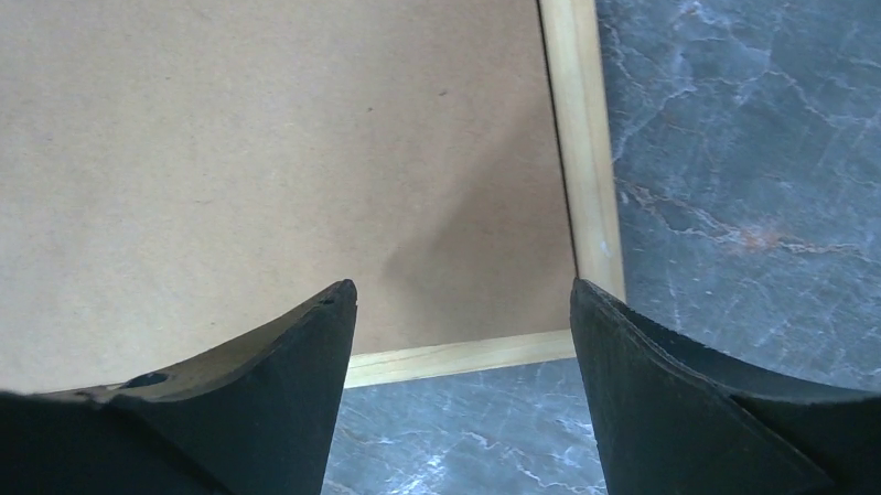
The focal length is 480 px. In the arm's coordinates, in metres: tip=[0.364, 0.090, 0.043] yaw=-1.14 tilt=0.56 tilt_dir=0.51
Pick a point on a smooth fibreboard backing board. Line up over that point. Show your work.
Smooth fibreboard backing board: at (277, 127)
Going straight down, the gripper lands at: (466, 255)
Offset right in the image ~ -0.066 m
Offset up in the image ~ 0.047 m
Image right, in the arm's axes = (cos(yaw), sin(yaw)) = (cos(-1.14), sin(-1.14)) = (0.418, -0.909)
Image up, in the arm's axes = (-sin(yaw), cos(yaw)) = (0.909, 0.418)
Move = offset right * image right + offset up * image up = -0.066 * (0.418, -0.909) + 0.047 * (0.909, 0.418) = (0.015, 0.080) m
New position = tip + move = (0.364, 0.090) + (0.015, 0.080) = (0.379, 0.170) m
Length of the move = sqrt(0.015**2 + 0.080**2) = 0.081 m
Lined up before the move (within 0.02 m)? 0.081 >= 0.02, so no
